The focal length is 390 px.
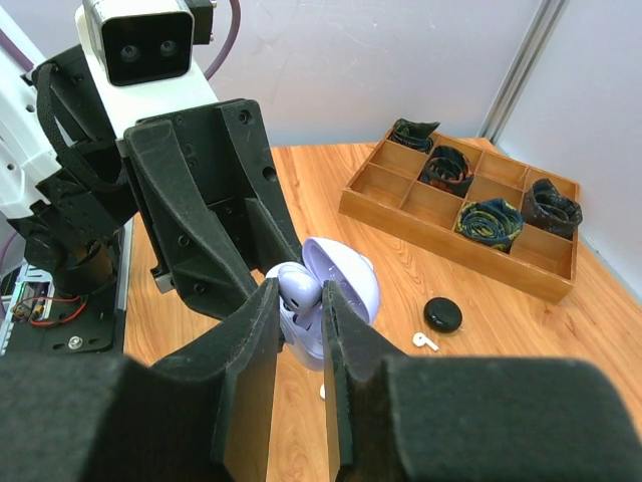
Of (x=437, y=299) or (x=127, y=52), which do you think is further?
(x=437, y=299)

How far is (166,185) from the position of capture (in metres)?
0.184

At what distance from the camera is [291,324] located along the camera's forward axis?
157 mm

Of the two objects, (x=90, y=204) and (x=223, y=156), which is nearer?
(x=223, y=156)

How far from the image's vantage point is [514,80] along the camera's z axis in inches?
30.64

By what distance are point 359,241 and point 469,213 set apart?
17.3cm

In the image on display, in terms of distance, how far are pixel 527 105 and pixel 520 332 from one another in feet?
1.632

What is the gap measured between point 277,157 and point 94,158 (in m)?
0.443

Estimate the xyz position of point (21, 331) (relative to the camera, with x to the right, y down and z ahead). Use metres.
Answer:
(-0.331, 0.104, 0.430)

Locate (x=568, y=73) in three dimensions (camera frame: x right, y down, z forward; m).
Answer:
(0.443, -0.291, 0.683)

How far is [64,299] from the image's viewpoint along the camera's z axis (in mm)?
455

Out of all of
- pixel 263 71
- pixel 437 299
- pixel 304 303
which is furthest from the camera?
pixel 263 71

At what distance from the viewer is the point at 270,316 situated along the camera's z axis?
0.117 meters

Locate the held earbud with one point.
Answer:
(299, 287)

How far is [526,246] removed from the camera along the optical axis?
1.991 ft

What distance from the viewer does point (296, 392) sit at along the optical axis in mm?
426

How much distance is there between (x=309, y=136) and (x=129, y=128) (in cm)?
61.2

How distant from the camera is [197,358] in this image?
0.076 meters
